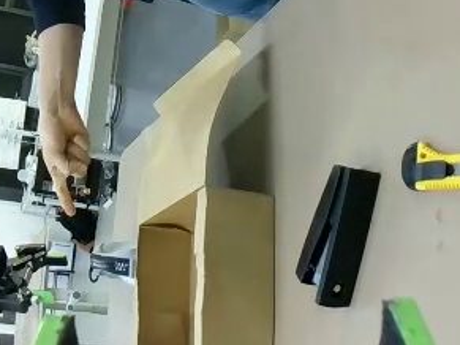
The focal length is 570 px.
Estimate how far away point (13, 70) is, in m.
6.447
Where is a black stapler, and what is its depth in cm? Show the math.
Location: (340, 223)
Endpoints: (319, 305), (353, 168)
Span in the image = √((353 - 319)² + (305 - 168)²) = 141 px
Real span ≈ 12.0 cm
Depth = focal length × real span / span in the image = 570 × 12.0 / 141 = 48.5 cm
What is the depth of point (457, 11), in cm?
40.6
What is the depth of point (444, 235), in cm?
38.9
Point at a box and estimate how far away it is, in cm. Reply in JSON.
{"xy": [204, 255], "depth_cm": 58.1}
